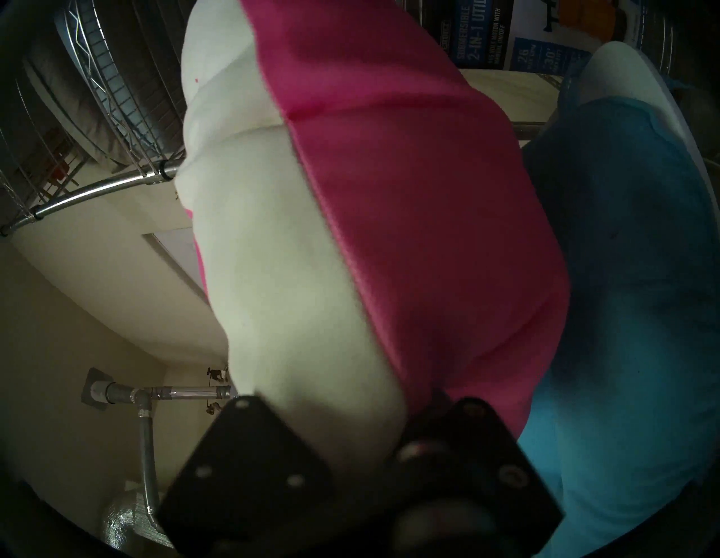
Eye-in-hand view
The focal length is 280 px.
Query: Quick one: point (160,251) nearer the lens than point (106,212)? Yes or no?
Result: no
Query: Give the depth of point (612,341) relative to the camera.
Result: 0.13 m
Query: what is distance of point (91,263) to the camera
Result: 1.31 m
